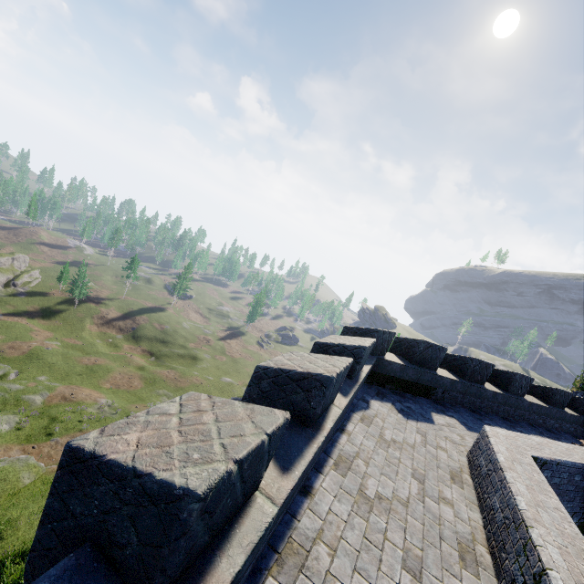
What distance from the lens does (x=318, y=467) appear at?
528cm

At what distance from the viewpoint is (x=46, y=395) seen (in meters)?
34.9

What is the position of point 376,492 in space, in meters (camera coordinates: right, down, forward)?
(1.54, 3.64, 5.31)

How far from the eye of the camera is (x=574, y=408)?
1605 cm

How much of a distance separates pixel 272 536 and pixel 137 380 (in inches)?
2084

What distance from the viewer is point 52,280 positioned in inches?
2781

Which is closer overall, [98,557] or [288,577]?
[98,557]

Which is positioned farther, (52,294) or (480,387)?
(52,294)

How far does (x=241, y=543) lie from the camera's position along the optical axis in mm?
2473

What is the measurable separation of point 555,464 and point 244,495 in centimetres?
932

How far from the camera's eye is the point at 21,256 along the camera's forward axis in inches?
2630

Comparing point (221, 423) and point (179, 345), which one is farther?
point (179, 345)

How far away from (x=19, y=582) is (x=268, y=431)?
68.4 ft

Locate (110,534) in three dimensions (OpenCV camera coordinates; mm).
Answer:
(-1238, 1656, 1996)

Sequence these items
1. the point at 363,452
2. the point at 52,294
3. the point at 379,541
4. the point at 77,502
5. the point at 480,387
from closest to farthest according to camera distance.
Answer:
the point at 77,502
the point at 379,541
the point at 363,452
the point at 480,387
the point at 52,294

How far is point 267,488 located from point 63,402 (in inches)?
1690

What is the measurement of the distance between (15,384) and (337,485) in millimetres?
46177

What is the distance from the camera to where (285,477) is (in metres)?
3.34

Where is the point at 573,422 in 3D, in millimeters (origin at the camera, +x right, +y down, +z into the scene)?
(14694, 6835, 15242)

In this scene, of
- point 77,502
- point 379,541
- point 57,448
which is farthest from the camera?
point 57,448

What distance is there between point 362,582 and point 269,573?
4.11 feet

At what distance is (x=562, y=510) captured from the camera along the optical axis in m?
5.23

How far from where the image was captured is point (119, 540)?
6.44 feet
